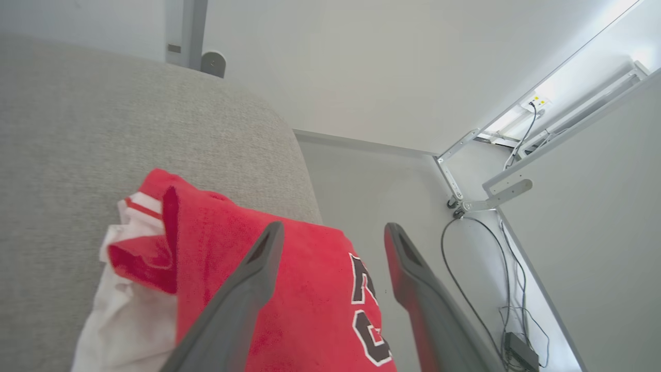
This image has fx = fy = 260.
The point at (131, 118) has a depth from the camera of twenty-three centimetres.
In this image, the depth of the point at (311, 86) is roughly sixty-four centimetres.
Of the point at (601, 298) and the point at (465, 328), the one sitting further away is the point at (601, 298).
